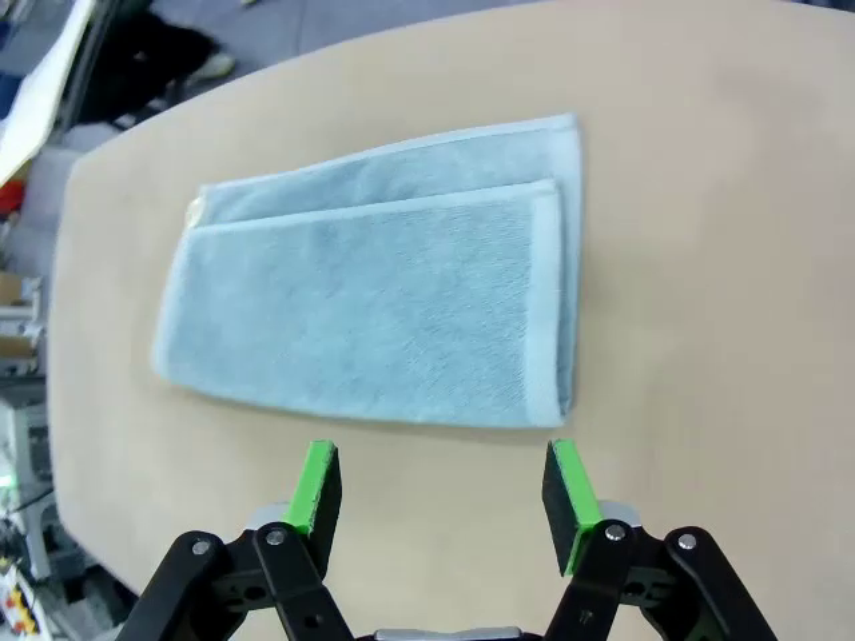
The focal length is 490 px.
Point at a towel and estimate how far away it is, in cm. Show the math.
Location: (388, 307)
Edge pixels: (363, 419), (372, 149)
Apparent size = √((372 - 363)² + (419 - 149)²) = 270 px
Real size ≈ 18.8 cm
Depth = focal length · real size / apparent size = 490 · 18.8 / 270 = 34.1 cm
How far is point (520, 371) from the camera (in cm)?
27.6
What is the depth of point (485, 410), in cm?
28.6
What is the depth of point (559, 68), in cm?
26.8
